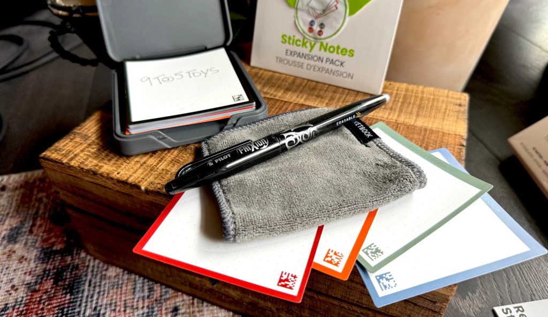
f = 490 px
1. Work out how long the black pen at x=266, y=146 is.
143 millimetres
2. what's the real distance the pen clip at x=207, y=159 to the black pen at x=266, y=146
35 millimetres
